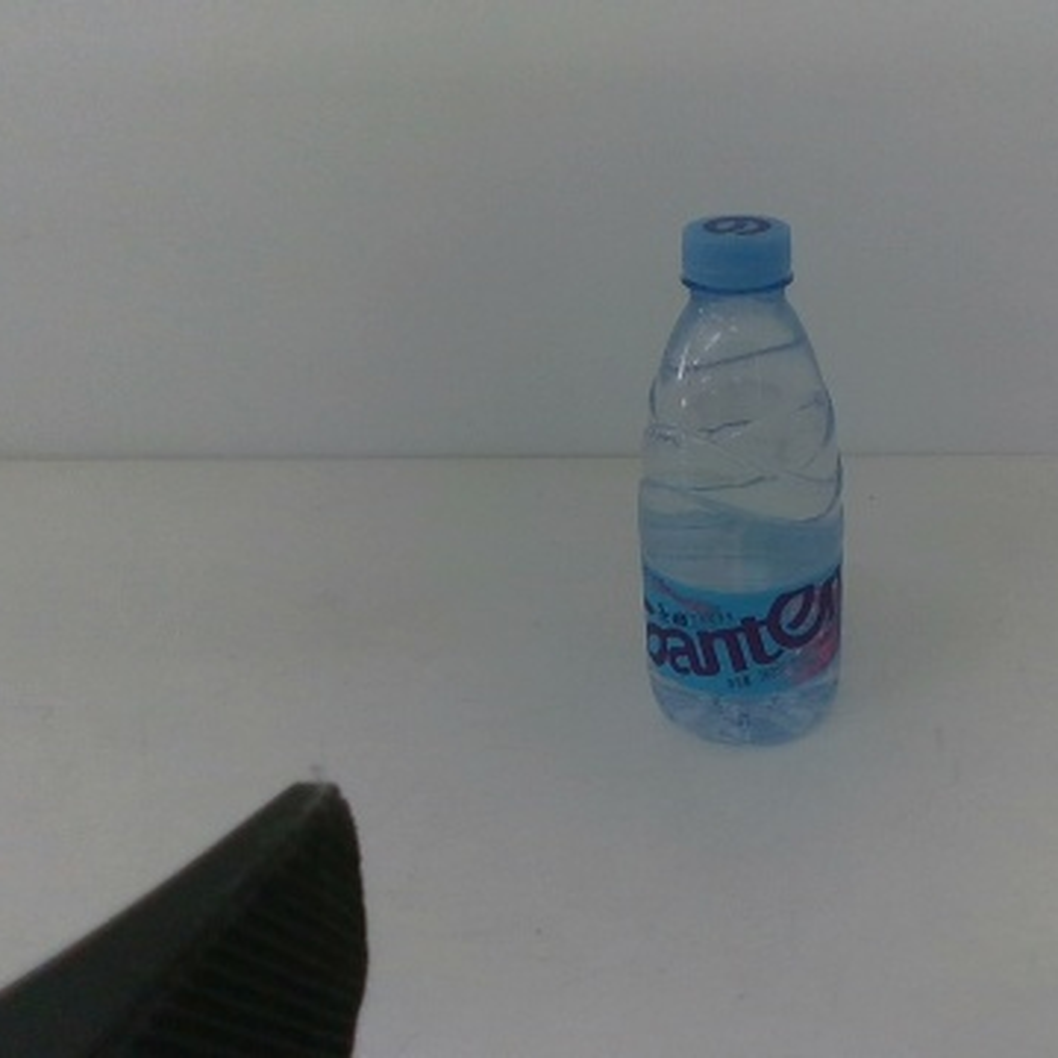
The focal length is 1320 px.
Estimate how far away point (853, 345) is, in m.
0.62
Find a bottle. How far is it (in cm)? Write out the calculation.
Position in the image: (739, 483)
Endpoints: (740, 216), (740, 742)
Apparent size = 742 - 216 = 526 px
True size ≈ 16.7 cm
Distance = focal length × true size / apparent size = 1320 × 16.7 / 526 = 41.9 cm
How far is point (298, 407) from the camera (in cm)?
65.2
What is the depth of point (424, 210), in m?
0.60
